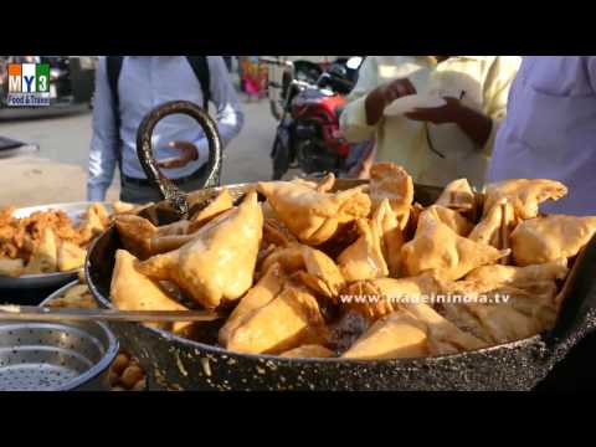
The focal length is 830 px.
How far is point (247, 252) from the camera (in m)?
1.664
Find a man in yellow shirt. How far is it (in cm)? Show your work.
Location: (432, 127)
Opposite edges: (340, 118), (505, 108)
Apparent span = sqrt((505 - 340)**2 + (118 - 108)**2) = 165 px
True span ~ 58.5 cm
Depth = focal length * true span / apparent span = 830 * 58.5 / 165 = 294.3 cm
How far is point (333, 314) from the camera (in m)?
1.637
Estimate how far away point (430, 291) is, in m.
1.603
